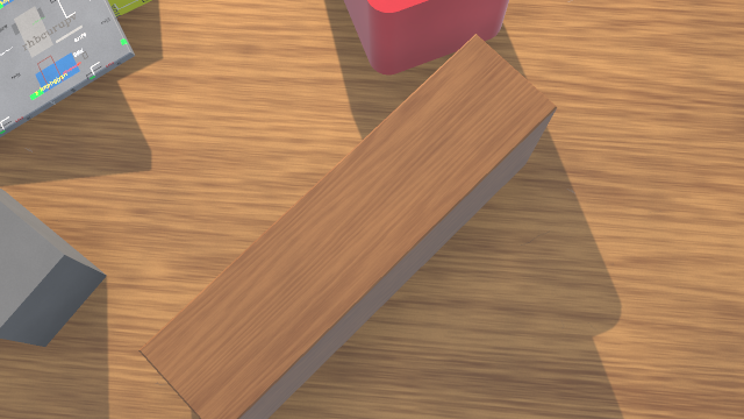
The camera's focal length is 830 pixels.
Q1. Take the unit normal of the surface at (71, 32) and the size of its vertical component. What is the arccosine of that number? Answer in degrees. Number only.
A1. 10

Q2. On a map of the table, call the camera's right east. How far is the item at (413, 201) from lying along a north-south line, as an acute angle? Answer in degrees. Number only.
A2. 50

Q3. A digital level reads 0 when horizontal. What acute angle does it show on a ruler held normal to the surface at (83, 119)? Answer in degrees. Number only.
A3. 90

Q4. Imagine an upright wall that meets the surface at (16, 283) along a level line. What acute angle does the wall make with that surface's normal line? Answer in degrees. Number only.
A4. 0

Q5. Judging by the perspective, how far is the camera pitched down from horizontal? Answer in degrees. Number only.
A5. 76

